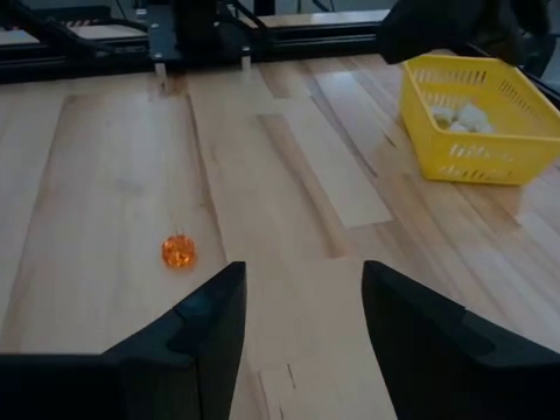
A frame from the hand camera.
I need to know which is nearer the camera, the point at <305, 125> or the point at <508, 273>.
a) the point at <508, 273>
b) the point at <305, 125>
-> a
How far is the point at <14, 137> from me, looking through this camera?
a) 102.8 cm
b) 35.3 cm
c) 175.3 cm
d) 60.2 cm
-> b
If I'm looking through this camera, how far away is the point at <71, 146>?
a) 34.7 cm
b) 71.6 cm
c) 147.6 cm
d) 16.8 cm
-> a
How much distance separates the camera from the point at <287, 179>?
a) 72.0 cm
b) 32.9 cm
c) 6.9 cm
d) 15.1 cm
-> b
Please tell me the depth of the point at <342, 77> as seen from the camera.
a) 31.1 cm
b) 20.2 cm
c) 73.9 cm
d) 47.9 cm
-> d
